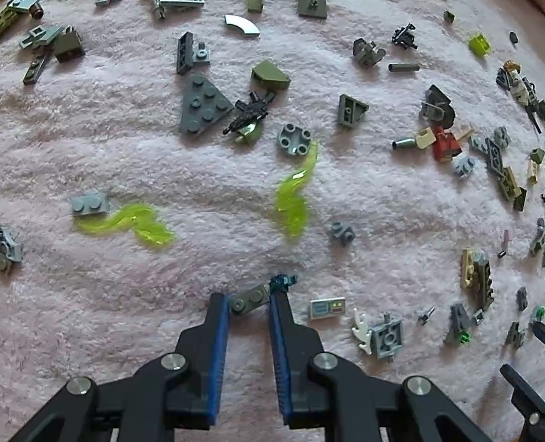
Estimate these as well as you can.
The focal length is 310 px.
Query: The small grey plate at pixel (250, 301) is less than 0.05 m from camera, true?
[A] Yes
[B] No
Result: [B] No
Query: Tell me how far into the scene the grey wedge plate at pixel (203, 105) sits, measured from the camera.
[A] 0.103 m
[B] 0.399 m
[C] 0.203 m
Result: [A] 0.103 m
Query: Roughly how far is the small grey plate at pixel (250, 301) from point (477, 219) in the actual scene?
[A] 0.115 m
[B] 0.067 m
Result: [A] 0.115 m
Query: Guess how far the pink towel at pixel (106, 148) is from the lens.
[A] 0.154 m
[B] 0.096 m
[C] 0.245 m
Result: [B] 0.096 m
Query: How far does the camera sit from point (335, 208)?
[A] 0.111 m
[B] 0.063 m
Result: [A] 0.111 m
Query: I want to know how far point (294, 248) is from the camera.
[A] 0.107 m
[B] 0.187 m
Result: [A] 0.107 m
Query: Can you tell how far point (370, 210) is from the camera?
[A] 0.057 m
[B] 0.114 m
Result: [B] 0.114 m
